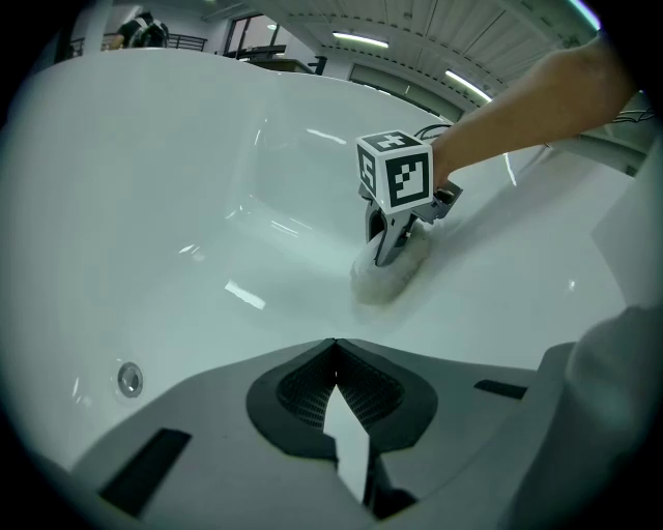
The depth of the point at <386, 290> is 0.284 meters.
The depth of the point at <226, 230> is 0.389 meters.
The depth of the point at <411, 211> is 0.193 meters.
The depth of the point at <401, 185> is 0.155 meters.
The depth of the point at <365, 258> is 0.271 meters.
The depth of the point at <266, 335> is 0.275 meters.
